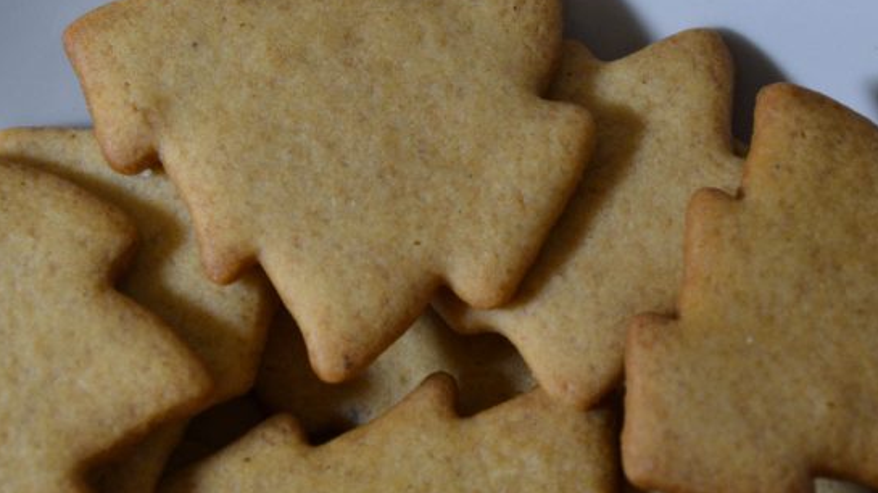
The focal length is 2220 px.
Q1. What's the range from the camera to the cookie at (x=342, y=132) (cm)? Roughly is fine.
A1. 27

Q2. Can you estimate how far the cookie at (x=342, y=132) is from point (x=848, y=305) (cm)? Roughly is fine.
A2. 6

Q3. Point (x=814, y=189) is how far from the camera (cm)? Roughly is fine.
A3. 26

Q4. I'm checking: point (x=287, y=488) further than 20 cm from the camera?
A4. yes

